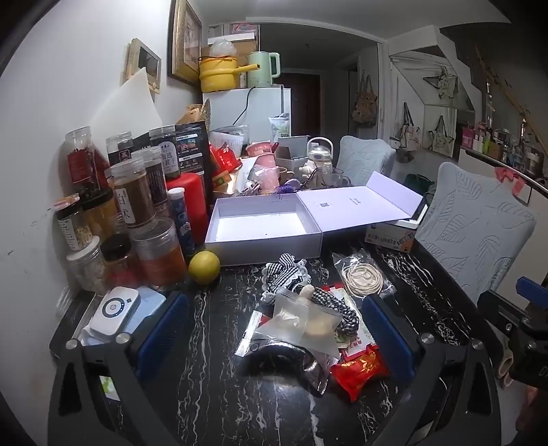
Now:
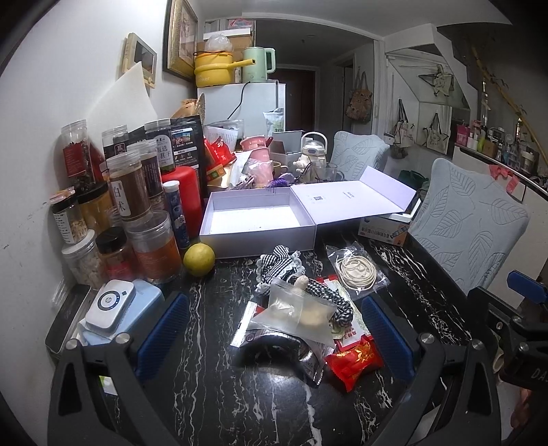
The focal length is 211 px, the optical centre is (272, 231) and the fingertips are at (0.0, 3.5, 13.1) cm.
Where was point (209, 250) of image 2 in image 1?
[214, 258]
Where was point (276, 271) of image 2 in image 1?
[282, 280]
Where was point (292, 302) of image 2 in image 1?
[297, 312]
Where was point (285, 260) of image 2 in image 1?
[290, 268]
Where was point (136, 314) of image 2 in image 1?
[140, 320]
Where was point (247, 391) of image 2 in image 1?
[251, 400]
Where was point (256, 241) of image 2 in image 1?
[261, 248]
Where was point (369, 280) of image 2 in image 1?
[375, 288]
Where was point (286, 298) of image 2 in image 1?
[291, 308]
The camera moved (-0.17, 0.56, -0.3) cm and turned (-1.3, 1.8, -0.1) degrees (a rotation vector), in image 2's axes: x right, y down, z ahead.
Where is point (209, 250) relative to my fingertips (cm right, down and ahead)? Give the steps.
Match in image 1: (214, 258)
Lens distortion: small
Corrected for the turn = (214, 258) rotated by (1.3, -1.8, 0.1) degrees = (207, 253)
Shift in y = 253 - 250 = 3 px, too small to triangulate
Estimated depth ≈ 35.4 cm
Right of the camera ≈ -11.0 cm
Down from the camera ≈ 3.3 cm
Offset = (right, down, depth) - fingertips = (-11.0, 3.3, 35.4) - (0.0, 3.5, 13.1) = (-11.0, -0.2, 22.3) cm
If I closed now, would that point be between the fingertips? no
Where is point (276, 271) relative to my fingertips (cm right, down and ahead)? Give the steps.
Match in image 1: (282, 280)
Lens distortion: small
Corrected for the turn = (282, 280) rotated by (1.3, -1.8, 0.1) degrees = (275, 275)
Shift in y = 275 - 271 = 4 px, too small to triangulate
Estimated depth ≈ 28.9 cm
Right of the camera = (x - centre x) × depth / focal length = (276 - 272) × 28.9 / 211 = 0.5 cm
Down from the camera = (y - centre y) × depth / focal length = (271 - 231) × 28.9 / 211 = 5.5 cm
Offset = (right, down, depth) - fingertips = (0.5, 5.5, 28.9) - (0.0, 3.5, 13.1) = (0.5, 2.0, 15.8) cm
If I closed now, would that point be between the fingertips? no
